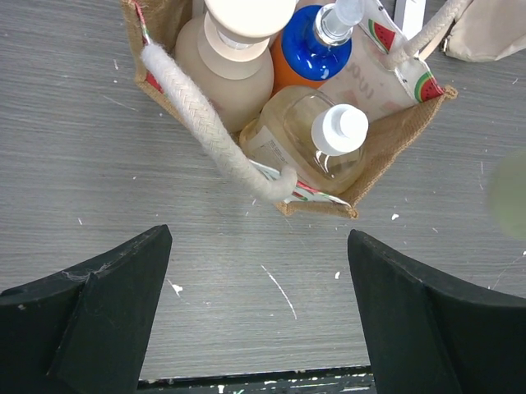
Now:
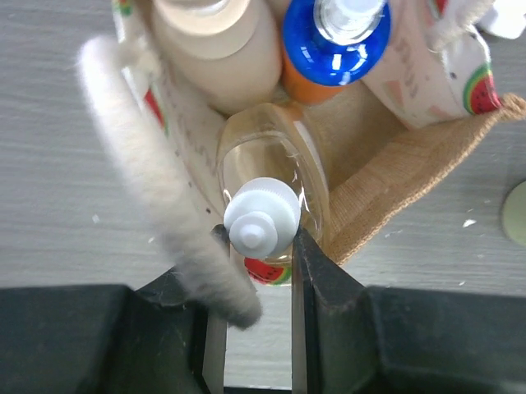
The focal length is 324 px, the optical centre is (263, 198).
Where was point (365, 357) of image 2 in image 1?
on the gripper
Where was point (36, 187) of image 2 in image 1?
[18, 192]
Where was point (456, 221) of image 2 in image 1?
[386, 217]
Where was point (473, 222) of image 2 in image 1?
[398, 217]
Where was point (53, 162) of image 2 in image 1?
[39, 168]
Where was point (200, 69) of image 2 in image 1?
[211, 83]
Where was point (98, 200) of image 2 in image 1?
[83, 204]
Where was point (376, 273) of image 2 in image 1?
[329, 262]
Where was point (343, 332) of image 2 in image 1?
on the gripper
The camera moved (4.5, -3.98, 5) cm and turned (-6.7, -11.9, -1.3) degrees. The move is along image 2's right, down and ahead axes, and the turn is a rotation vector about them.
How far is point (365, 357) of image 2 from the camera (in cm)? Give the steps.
Same point in image 1: it moves with the camera, so can't triangulate
Depth ≈ 4.7 cm
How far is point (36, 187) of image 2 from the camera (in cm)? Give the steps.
Same point in image 1: (18, 192)
Lens distortion: small
Corrected for the turn = (18, 192) rotated by (6.7, 11.9, 1.3) degrees = (110, 152)
Parallax in x = 110 − 36 = 74 px
Pixels from centre = 110 − 263 = -153 px
Depth = (focal length × move right − pixels from centre × move ahead) ÷ parallax = (324 × 4.5 − (-153) × 5) ÷ 74 = (1458 − (-765)) ÷ 74 = 2223 ÷ 74 = 30.0 cm
